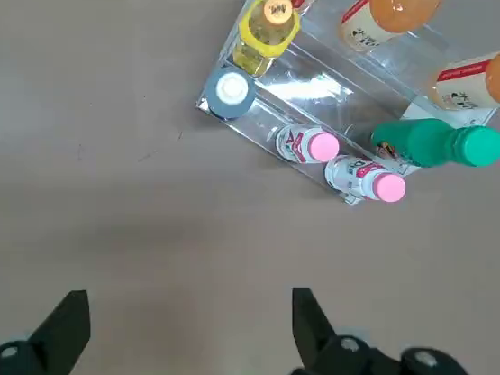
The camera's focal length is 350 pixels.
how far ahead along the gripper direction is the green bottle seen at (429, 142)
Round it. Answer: 28cm
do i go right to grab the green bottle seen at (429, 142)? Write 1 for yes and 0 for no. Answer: 1
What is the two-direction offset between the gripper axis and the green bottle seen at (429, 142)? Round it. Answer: right: 28cm and up: 5cm
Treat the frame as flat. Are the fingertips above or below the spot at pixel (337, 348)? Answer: above
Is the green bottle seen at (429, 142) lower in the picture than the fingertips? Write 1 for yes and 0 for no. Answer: 0
